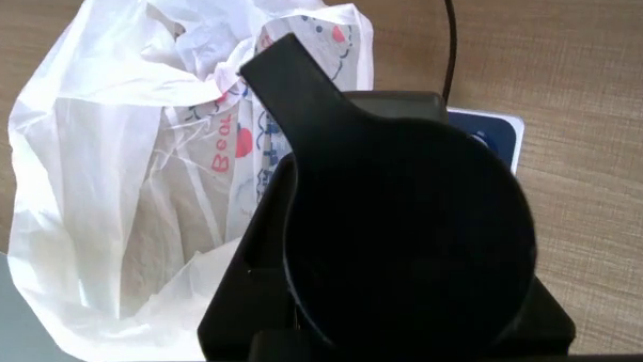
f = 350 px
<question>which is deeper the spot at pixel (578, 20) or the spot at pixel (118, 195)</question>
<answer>the spot at pixel (118, 195)</answer>
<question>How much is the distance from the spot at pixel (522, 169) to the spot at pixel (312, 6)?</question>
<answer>18.5 cm</answer>
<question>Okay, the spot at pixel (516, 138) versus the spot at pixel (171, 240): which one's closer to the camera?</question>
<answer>the spot at pixel (516, 138)</answer>
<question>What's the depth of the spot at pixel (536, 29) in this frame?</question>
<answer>25.8 cm</answer>
